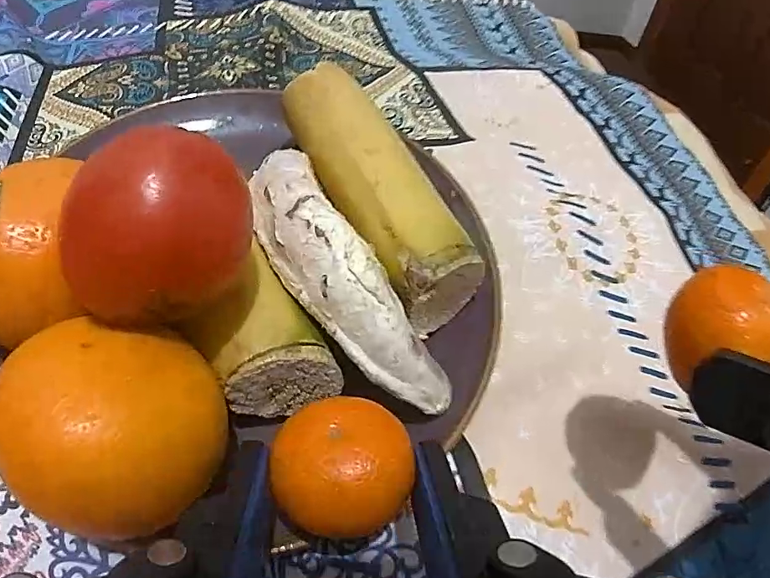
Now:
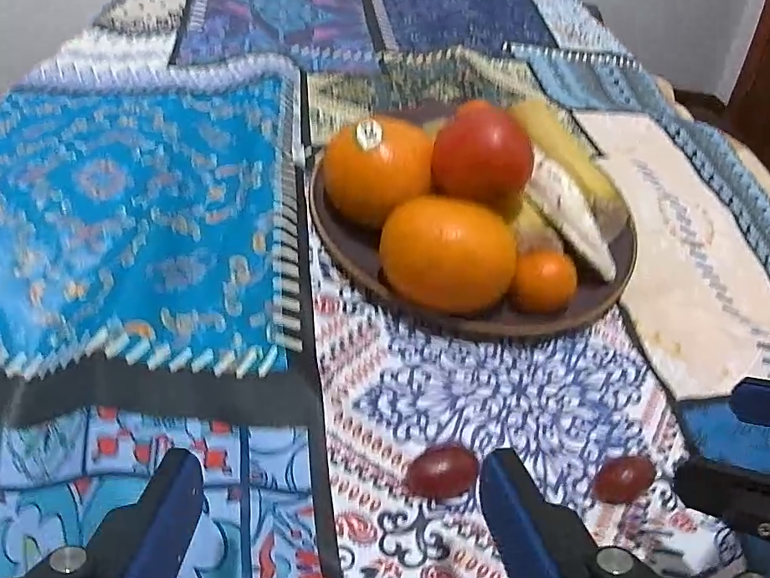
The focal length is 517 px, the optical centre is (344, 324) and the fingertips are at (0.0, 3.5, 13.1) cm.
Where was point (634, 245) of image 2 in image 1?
[496, 316]
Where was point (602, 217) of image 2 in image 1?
[422, 296]
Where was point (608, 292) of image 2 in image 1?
[436, 435]
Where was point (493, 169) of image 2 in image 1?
[150, 266]
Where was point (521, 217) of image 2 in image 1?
[247, 330]
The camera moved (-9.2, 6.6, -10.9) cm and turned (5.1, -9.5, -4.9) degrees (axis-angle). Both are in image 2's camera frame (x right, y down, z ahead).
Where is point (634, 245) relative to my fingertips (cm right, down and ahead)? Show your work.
Same point in image 1: (496, 316)
Lens distortion: too large to triangulate
Depth by eye ≈ 26.1 cm
Right of the camera ≈ 16.7 cm
Down from the camera ≈ -4.6 cm
From the fingertips = (right, down, depth) − fingertips = (16.7, -4.6, 26.1) − (0.0, 3.5, 13.1) = (16.7, -8.1, 13.0) cm
Is that point where the fingertips would close? no
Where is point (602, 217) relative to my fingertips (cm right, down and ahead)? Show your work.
Same point in image 1: (422, 296)
Lens distortion: too large to triangulate
Depth by eye ≈ 24.9 cm
Right of the camera ≈ 13.9 cm
Down from the camera ≈ -5.8 cm
From the fingertips = (right, down, depth) − fingertips = (13.9, -5.8, 24.9) − (0.0, 3.5, 13.1) = (13.9, -9.3, 11.8) cm
Is that point where the fingertips would close? no
